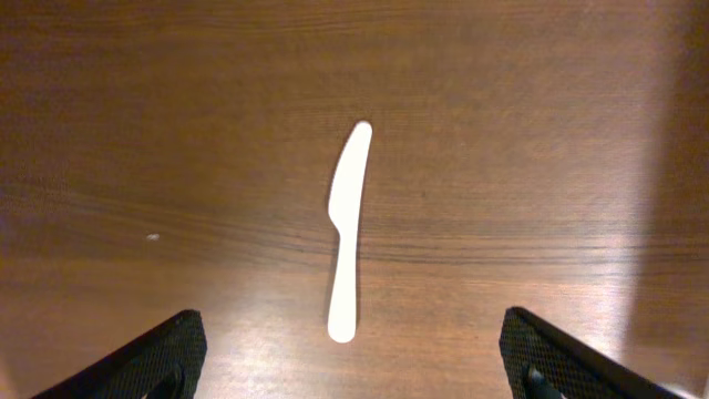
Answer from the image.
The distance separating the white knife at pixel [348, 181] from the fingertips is 16.8 cm.
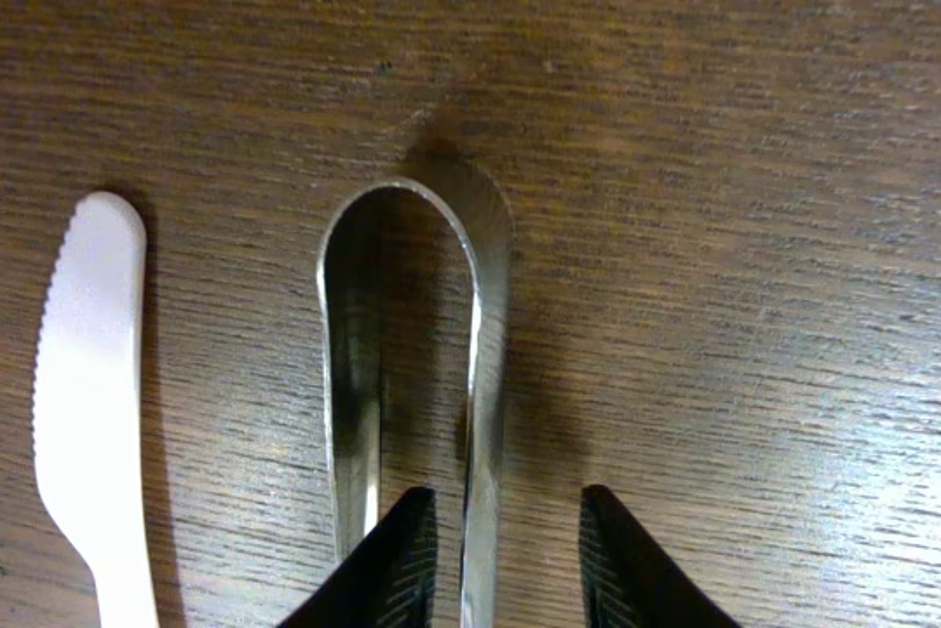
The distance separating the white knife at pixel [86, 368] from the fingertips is 8.1 cm.
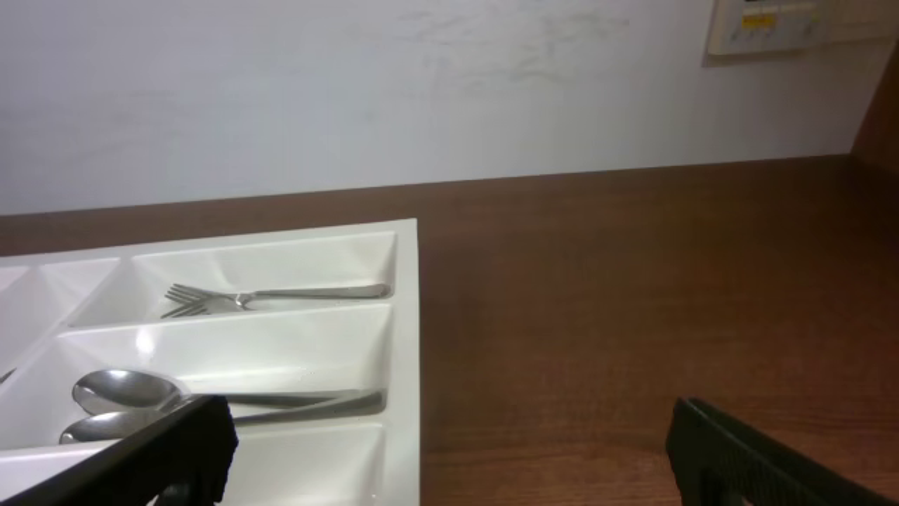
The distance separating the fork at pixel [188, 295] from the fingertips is 39.2 cm.
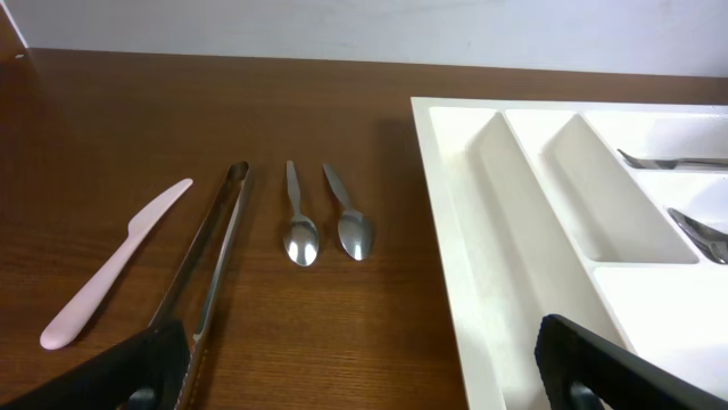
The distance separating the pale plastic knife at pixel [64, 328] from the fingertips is 24.5 cm.
